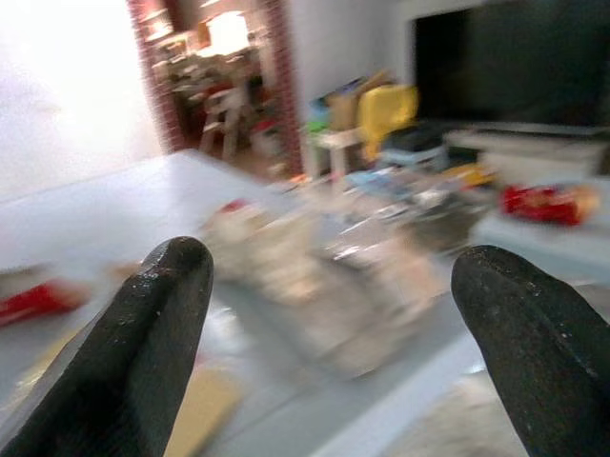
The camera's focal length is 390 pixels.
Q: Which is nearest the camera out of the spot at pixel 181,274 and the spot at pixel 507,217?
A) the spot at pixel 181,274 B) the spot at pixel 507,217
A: A) the spot at pixel 181,274
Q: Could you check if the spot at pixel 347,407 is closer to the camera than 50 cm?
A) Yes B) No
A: A) Yes
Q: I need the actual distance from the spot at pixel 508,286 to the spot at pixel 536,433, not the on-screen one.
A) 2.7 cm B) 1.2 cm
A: A) 2.7 cm
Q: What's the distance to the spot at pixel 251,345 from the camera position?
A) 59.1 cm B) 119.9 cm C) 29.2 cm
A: C) 29.2 cm
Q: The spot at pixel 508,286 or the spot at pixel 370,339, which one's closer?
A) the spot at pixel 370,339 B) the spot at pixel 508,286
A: B) the spot at pixel 508,286
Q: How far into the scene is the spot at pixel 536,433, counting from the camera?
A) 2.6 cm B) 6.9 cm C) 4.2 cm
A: B) 6.9 cm
